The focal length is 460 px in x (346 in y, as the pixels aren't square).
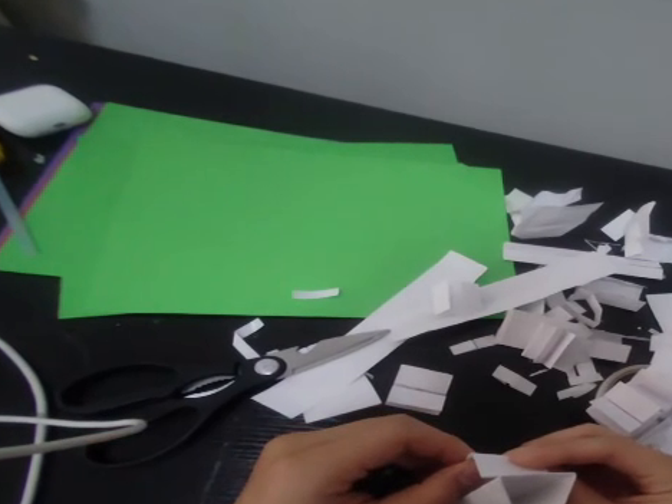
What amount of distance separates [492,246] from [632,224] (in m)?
0.129

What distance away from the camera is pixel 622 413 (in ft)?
0.792

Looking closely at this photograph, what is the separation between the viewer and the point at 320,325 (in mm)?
346

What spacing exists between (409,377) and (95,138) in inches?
13.99

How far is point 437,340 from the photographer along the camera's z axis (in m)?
0.325

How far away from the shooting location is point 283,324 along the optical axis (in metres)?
0.350

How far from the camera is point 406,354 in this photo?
31.7 cm

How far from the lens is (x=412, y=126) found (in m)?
0.485

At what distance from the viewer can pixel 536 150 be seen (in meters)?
0.454

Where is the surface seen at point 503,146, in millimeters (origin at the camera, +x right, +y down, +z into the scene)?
(157, -134, 459)

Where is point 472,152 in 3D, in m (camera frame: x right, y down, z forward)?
(0.127, -0.124, 0.461)

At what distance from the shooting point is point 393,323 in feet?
1.097

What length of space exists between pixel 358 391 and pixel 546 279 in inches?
7.41

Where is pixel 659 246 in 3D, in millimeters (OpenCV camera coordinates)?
(279, -19, 363)

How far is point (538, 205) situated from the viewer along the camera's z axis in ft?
1.203

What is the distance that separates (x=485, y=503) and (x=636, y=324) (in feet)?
0.825
